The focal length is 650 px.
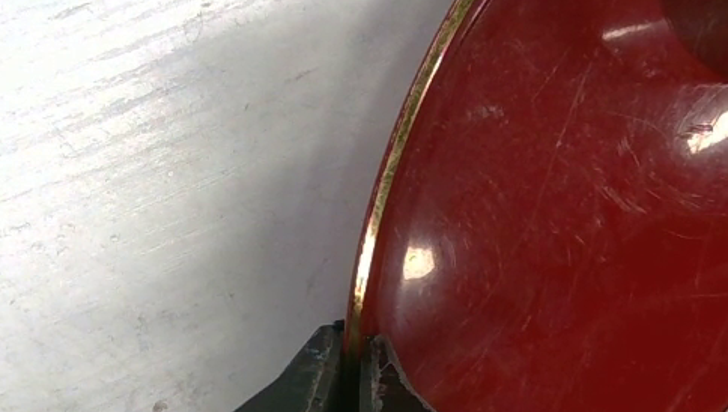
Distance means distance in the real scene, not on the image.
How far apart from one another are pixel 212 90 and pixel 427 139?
0.047 m

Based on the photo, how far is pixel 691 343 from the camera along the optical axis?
168 mm

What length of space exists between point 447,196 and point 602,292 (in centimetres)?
4.9

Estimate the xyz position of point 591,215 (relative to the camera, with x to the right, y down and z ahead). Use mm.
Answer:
(55, 3, 157)

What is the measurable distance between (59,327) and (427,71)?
0.096m

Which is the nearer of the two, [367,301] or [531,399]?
[367,301]

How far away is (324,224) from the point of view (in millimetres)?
147

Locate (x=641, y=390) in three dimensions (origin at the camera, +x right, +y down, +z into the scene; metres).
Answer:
(0.074, 0.049, 0.168)

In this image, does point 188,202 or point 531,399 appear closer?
point 188,202

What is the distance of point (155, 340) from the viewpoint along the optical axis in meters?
0.146

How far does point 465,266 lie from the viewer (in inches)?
6.05

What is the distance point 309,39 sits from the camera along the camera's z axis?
0.140 meters

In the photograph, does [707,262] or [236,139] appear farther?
[707,262]

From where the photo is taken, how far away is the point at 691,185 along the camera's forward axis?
16.0cm

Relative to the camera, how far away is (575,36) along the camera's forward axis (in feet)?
0.486

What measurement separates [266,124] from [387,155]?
1.22 inches

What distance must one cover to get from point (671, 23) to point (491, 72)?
44 mm

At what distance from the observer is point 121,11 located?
0.439ft

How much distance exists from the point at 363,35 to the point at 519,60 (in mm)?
35

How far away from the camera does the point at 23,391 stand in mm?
143

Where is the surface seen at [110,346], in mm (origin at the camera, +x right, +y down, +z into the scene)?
(-57, 32, 144)
